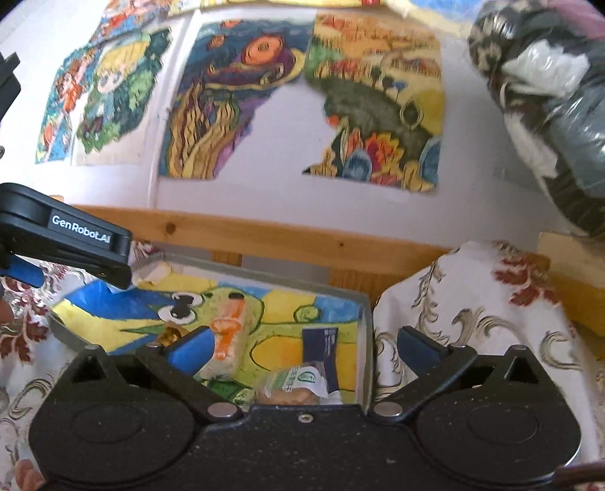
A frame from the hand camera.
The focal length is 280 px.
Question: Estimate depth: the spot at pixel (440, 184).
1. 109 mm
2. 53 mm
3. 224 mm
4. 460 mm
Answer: 4. 460 mm

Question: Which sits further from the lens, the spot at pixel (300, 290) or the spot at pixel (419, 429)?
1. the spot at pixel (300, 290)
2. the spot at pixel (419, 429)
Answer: 1. the spot at pixel (300, 290)

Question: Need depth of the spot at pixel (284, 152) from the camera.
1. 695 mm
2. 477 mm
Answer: 2. 477 mm

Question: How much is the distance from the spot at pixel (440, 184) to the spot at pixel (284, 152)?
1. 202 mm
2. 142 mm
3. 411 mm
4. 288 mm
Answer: 4. 288 mm

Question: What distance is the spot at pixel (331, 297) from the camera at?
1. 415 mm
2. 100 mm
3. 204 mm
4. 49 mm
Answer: 1. 415 mm

